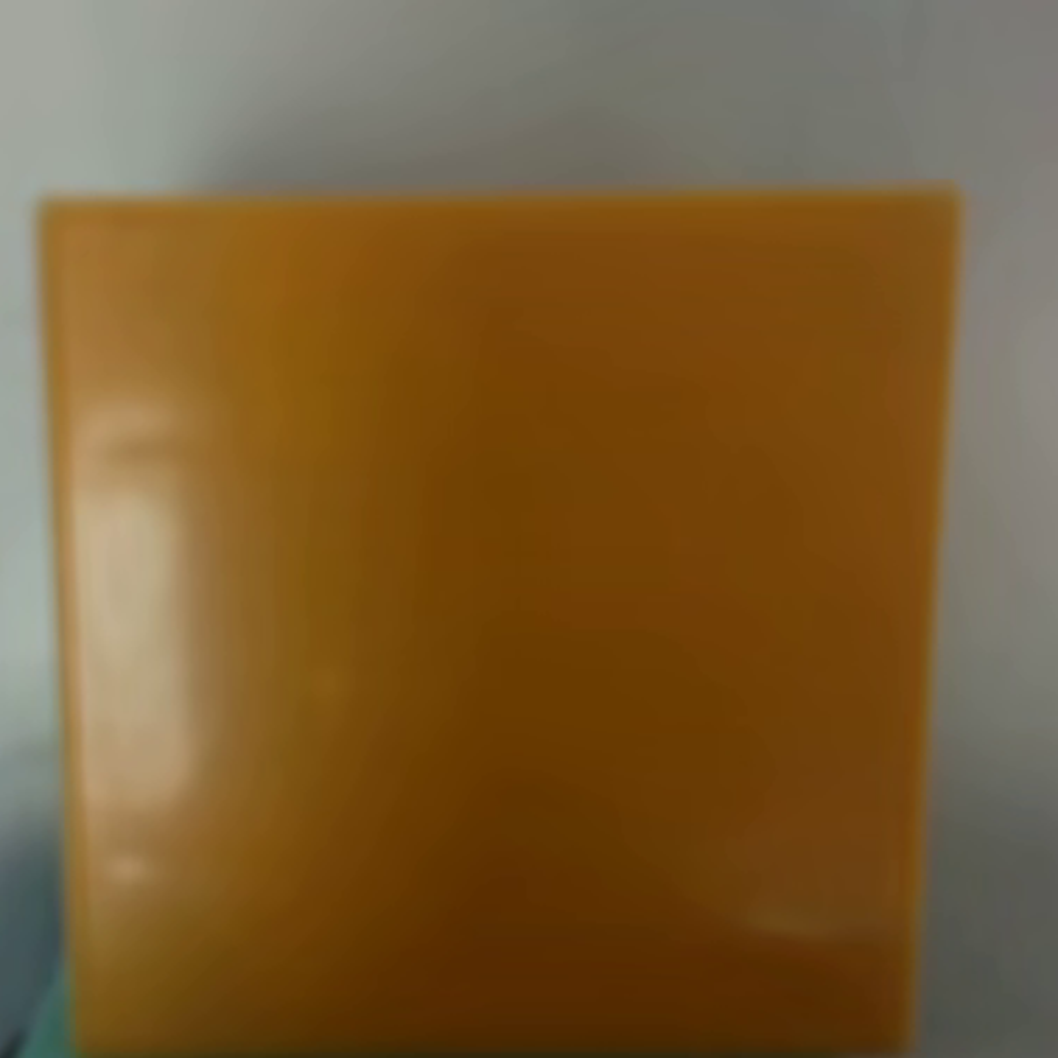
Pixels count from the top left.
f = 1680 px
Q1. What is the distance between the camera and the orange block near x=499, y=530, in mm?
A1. That's 80 millimetres.

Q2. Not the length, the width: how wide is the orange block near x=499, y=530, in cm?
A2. roughly 4.2 centimetres

